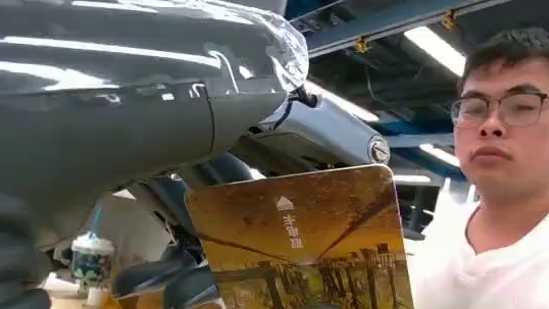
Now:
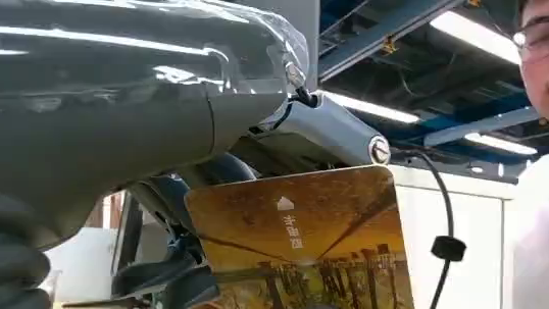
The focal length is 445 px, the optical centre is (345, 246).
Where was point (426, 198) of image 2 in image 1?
hidden
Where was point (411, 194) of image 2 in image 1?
hidden
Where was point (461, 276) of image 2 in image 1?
out of view
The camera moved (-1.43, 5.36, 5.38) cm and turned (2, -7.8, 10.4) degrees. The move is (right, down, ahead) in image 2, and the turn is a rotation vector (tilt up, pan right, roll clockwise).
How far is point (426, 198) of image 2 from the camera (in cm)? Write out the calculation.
In image 1: hidden, so can't triangulate
Depth by eye: about 41.2 cm
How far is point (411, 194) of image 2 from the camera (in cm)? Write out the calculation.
In image 1: hidden, so can't triangulate
Depth by eye: about 40.4 cm
